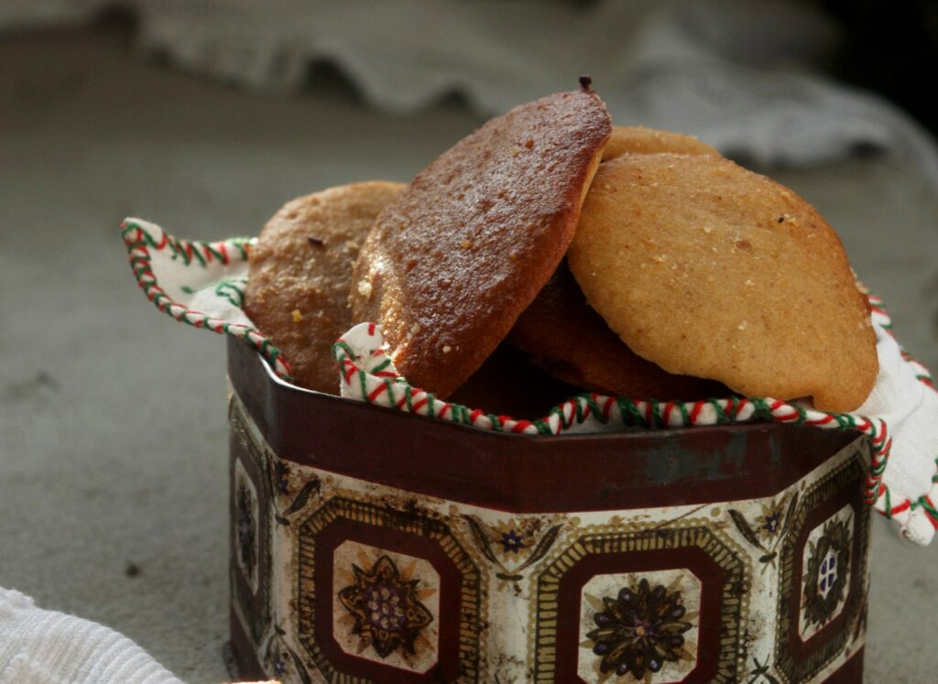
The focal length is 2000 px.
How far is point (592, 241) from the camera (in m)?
0.50
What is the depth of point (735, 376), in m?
0.48
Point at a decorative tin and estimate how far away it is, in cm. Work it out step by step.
Position in the image: (538, 547)
Edges: (233, 528), (866, 566)
Span in the image = √((866 − 233)² + (566 − 528)²) = 634 px
Physical span ≈ 15.8 cm
Distance = focal length × physical span ÷ span in the image = 2000 × 15.8 ÷ 634 = 49.8 cm
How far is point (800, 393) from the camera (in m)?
0.49
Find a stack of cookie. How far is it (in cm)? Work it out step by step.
Position in the image: (573, 272)
Edges: (255, 254), (859, 291)
Span in the image = √((859 − 255)² + (291 − 254)²) = 605 px
Physical span ≈ 15.3 cm
Distance = focal length × physical span ÷ span in the image = 2000 × 15.3 ÷ 605 = 50.6 cm
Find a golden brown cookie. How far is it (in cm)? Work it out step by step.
Position in the image: (725, 277)
Edges: (587, 196), (874, 374)
Span in the image = √((874 − 587)² + (374 − 196)²) = 338 px
Physical span ≈ 8.4 cm
Distance = focal length × physical span ÷ span in the image = 2000 × 8.4 ÷ 338 = 49.7 cm
